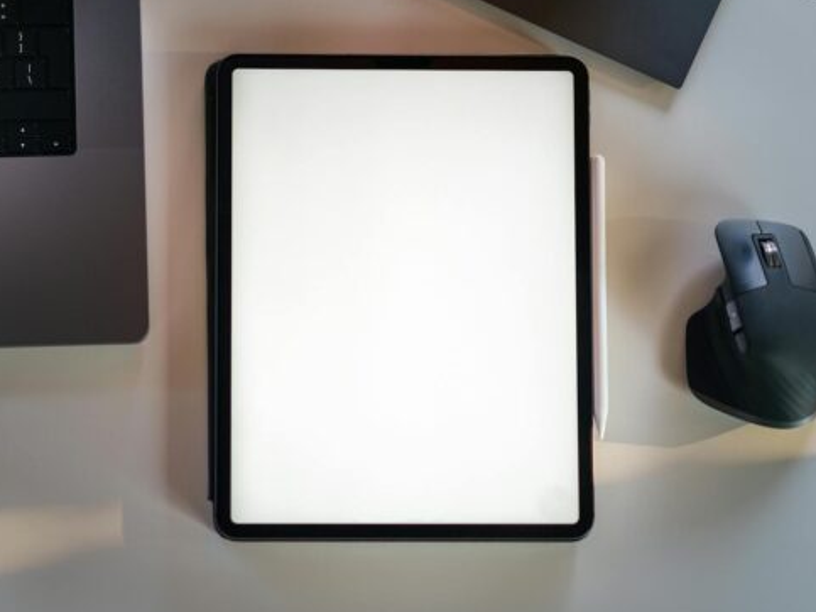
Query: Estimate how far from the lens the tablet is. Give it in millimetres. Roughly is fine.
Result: About 878 mm
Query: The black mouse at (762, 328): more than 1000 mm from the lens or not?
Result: Nope
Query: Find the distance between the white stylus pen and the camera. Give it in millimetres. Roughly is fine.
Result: About 876 mm
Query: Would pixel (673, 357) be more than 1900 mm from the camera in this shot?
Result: Nope
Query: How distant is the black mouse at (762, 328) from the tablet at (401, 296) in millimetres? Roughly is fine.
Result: About 206 mm
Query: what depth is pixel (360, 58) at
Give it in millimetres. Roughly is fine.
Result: About 880 mm
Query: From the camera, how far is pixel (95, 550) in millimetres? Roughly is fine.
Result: About 895 mm
